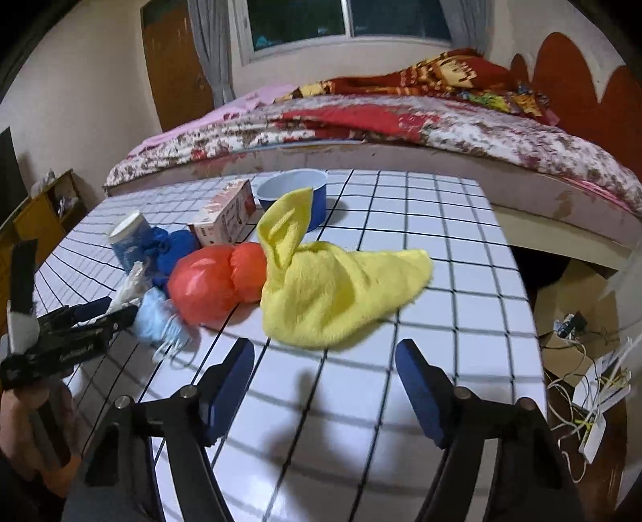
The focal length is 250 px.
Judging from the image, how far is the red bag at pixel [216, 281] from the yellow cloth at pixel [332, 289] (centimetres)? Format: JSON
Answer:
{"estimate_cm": 8.9}
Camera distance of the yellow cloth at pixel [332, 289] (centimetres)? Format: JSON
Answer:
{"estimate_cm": 15.7}
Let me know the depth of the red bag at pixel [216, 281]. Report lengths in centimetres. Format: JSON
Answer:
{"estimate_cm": 17.6}
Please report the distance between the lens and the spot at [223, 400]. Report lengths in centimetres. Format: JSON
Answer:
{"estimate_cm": 7.6}
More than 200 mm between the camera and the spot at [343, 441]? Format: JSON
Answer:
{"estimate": false}
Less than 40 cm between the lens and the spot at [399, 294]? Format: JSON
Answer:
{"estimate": true}
